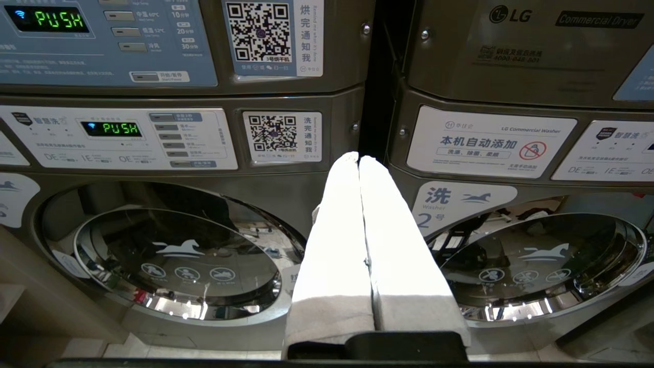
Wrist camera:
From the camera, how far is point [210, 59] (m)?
0.356 metres

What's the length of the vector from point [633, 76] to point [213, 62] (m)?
0.454 metres

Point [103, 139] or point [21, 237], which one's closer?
Point [103, 139]

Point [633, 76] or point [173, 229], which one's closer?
Point [633, 76]

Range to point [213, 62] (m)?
0.360 metres

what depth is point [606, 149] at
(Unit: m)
0.441 metres

